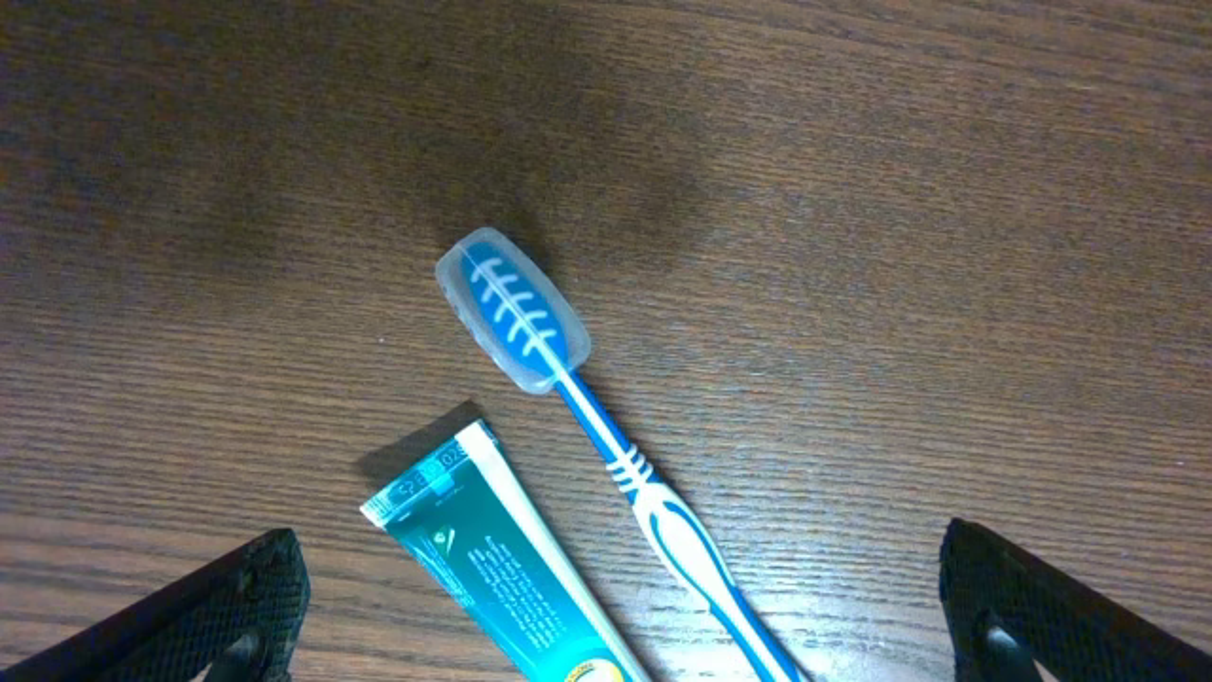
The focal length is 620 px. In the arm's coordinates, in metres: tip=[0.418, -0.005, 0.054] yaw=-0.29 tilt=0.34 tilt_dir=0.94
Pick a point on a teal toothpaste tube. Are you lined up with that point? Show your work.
Teal toothpaste tube: pixel (457, 512)
Where the gripper would land: (573, 451)
Error right in the picture ≈ -0.028 m
Error up in the picture ≈ -0.012 m
Picture right, in the arm's axes = (cos(yaw), sin(yaw)) = (cos(-0.29), sin(-0.29)) = (0.958, -0.286)
Picture up, in the arm's axes = (-sin(yaw), cos(yaw)) = (0.286, 0.958)
Move = error right · picture right + error up · picture up = -0.028 · (0.958, -0.286) + (-0.012) · (0.286, 0.958) = (-0.030, -0.003) m
Target = tip + move = (0.418, -0.005) + (-0.030, -0.003) = (0.388, -0.008) m
Length of the move = √((-0.030)² + (-0.003)²) = 0.030 m
Lined up (within 0.02 m)? 0.030 ≥ 0.02, so no
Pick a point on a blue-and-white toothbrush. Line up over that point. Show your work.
Blue-and-white toothbrush: pixel (519, 319)
Where the gripper would land: (573, 451)
Error right in the picture ≈ -0.012 m
Error up in the picture ≈ 0.035 m
Picture right, in the arm's axes = (cos(yaw), sin(yaw)) = (cos(-0.29), sin(-0.29)) = (0.958, -0.286)
Picture up, in the arm's axes = (-sin(yaw), cos(yaw)) = (0.286, 0.958)
Move = error right · picture right + error up · picture up = -0.012 · (0.958, -0.286) + 0.035 · (0.286, 0.958) = (-0.001, 0.037) m
Target = tip + move = (0.418, -0.005) + (-0.001, 0.037) = (0.417, 0.032) m
Length of the move = √((-0.001)² + 0.037²) = 0.037 m
Lined up to begin with (within 0.02 m)? 0.037 ≥ 0.02, so no
